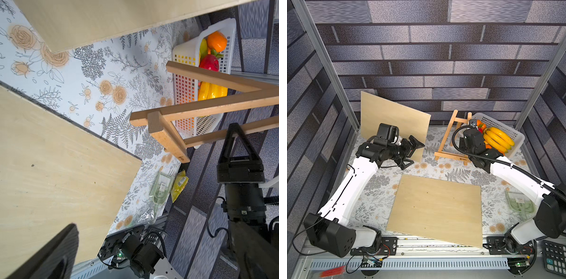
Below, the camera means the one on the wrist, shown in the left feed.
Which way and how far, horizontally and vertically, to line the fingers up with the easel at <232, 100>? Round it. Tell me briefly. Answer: 9 cm right and 4 cm up in the gripper's frame.
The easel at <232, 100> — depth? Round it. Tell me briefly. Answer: 19 cm or so.
